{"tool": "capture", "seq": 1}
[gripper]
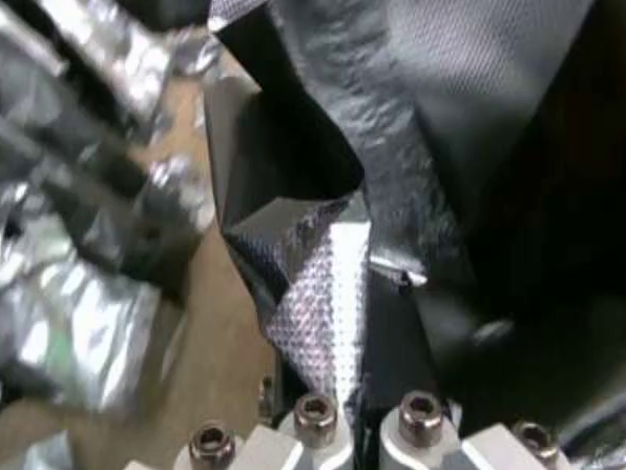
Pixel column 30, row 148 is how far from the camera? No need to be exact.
12 in.

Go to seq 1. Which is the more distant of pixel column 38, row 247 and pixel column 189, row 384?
Pixel column 189, row 384.

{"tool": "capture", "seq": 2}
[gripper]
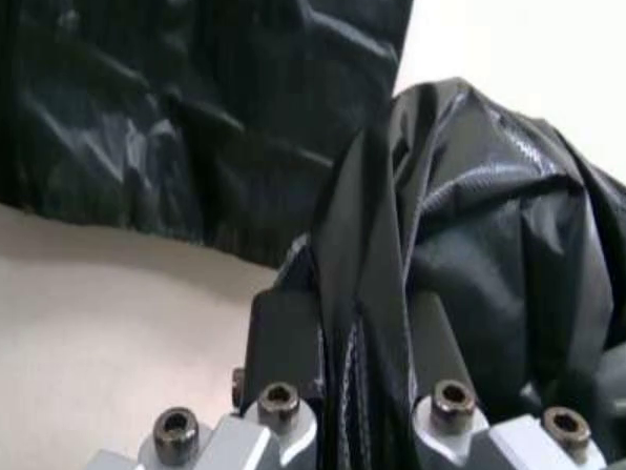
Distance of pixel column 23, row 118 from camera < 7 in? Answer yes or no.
No.

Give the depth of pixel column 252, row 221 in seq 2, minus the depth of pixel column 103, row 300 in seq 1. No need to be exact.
4 in.

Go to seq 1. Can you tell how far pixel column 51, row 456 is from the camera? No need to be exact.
14 in.

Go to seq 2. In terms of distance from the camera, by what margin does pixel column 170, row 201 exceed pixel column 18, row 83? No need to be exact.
3 in.

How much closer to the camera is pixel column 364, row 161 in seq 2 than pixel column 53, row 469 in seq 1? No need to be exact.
8 in.

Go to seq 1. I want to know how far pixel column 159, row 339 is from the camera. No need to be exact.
14 in.

